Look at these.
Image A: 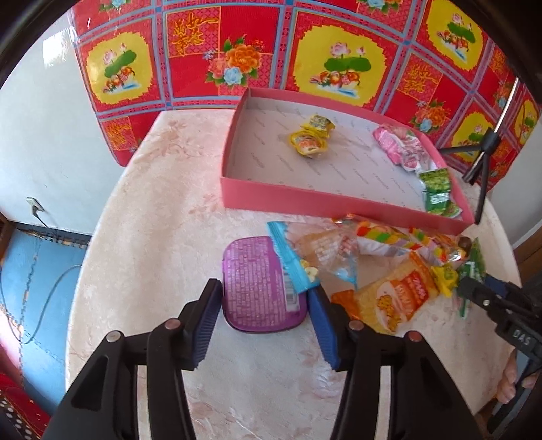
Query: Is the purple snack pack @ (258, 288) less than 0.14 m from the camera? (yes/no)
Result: yes
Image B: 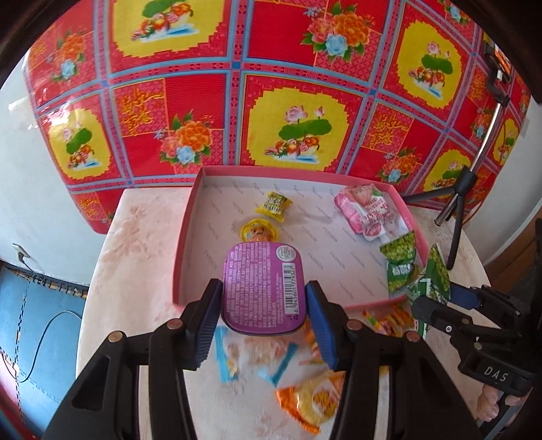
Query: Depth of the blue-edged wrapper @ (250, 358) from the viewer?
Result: ~0.146 m
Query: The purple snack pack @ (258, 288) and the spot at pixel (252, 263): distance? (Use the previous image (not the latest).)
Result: ~0.014 m
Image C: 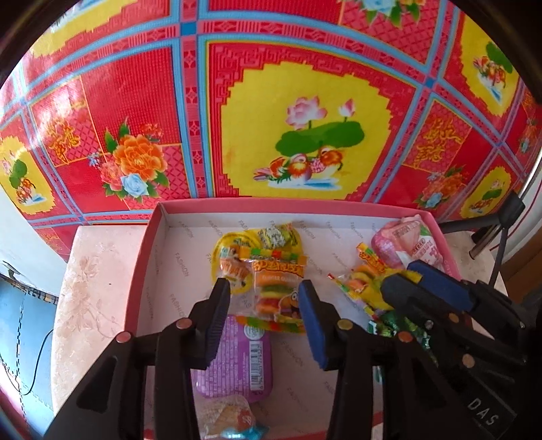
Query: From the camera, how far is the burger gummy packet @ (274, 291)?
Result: ~0.127 m
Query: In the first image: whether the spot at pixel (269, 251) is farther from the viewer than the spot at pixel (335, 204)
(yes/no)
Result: no
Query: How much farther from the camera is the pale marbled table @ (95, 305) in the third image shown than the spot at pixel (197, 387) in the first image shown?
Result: 0.031 m
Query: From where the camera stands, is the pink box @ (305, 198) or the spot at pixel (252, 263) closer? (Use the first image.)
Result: the spot at pixel (252, 263)
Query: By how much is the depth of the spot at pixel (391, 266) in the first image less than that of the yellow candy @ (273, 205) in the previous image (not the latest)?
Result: 0.087 m
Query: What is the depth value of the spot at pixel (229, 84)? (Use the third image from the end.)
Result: ~0.212 m
